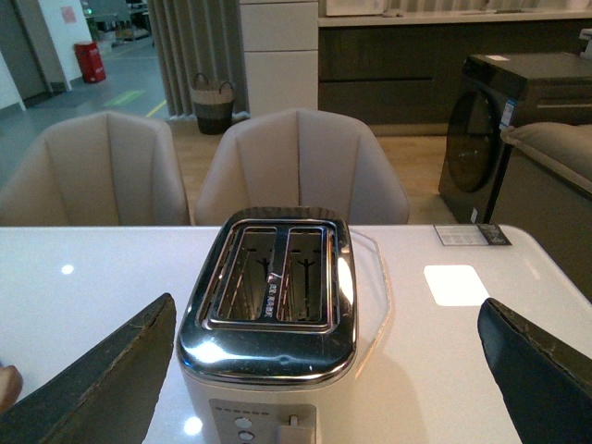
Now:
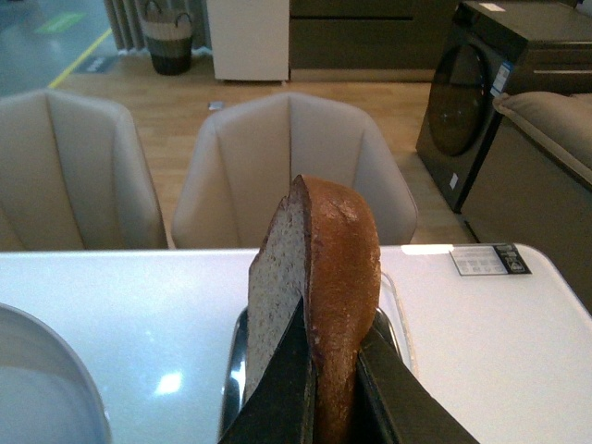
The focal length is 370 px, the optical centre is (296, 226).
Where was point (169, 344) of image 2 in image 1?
[182, 285]
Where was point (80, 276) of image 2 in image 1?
[117, 241]
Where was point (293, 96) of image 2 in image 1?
[301, 110]
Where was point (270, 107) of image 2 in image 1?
[280, 119]
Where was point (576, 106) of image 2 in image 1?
[579, 132]
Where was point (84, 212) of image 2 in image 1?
[127, 209]
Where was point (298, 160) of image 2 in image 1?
[304, 163]
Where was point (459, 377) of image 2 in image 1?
[431, 314]
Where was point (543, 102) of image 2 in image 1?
[546, 130]
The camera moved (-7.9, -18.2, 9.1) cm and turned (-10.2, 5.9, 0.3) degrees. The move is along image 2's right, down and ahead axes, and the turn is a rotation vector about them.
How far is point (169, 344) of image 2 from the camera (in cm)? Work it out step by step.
Match in image 1: (182, 285)
Lens distortion: small
With the camera's turn undone = (182, 285) rotated by (10.2, -5.9, -0.3) degrees = (141, 220)
Disparity in y = 220 - 344 = -124 px
Pixels from centre = 220 - 226 = -6 px
Depth = (focal length * move down - pixels from centre * move ahead) / disparity = (370 * (-18.2) - (-6) * 9.1) / (-124) = (-6734 - (-54.6)) / (-124) = -6679.4 / (-124) = 53.9 cm
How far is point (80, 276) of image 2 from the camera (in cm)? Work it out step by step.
Match in image 1: (117, 241)
Lens distortion: small
With the camera's turn undone = (117, 241) rotated by (10.2, -5.9, -0.3) degrees = (65, 175)
Disparity in y = 175 - 276 = -101 px
Pixels from centre = 175 - 226 = -51 px
Depth = (focal length * move down - pixels from centre * move ahead) / disparity = (370 * (-18.2) - (-51) * 9.1) / (-101) = (-6734 - (-464.1)) / (-101) = -6269.9 / (-101) = 62.1 cm
